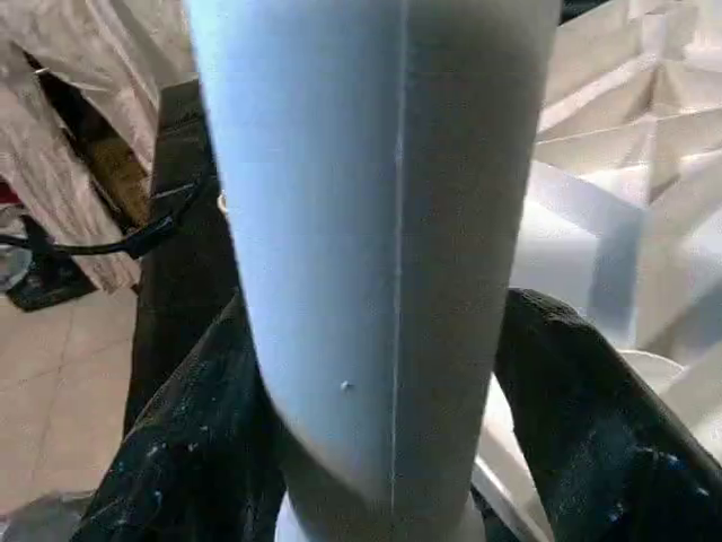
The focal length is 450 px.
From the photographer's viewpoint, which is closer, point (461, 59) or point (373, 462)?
point (461, 59)

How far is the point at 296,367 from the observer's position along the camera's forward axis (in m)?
0.063

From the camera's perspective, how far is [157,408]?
6.1cm

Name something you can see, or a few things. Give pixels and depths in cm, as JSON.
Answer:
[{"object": "leg", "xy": [373, 226], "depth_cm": 5.0}]

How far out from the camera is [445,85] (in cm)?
4.3

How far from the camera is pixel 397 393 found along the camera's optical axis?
0.064m

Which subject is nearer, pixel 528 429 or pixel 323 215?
pixel 323 215

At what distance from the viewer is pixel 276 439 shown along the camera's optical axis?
7.6cm

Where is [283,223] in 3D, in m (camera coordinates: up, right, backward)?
(0.006, -0.009, -0.052)

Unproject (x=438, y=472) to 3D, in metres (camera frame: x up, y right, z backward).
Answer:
(-0.034, 0.013, -0.077)

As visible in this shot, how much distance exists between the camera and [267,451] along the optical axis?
7.4 cm

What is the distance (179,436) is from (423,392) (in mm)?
33

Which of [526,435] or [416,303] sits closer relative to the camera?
[416,303]

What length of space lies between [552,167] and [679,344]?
0.471ft

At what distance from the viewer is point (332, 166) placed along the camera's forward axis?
47mm

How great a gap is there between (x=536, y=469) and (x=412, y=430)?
2.7 cm

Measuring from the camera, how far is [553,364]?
74 mm
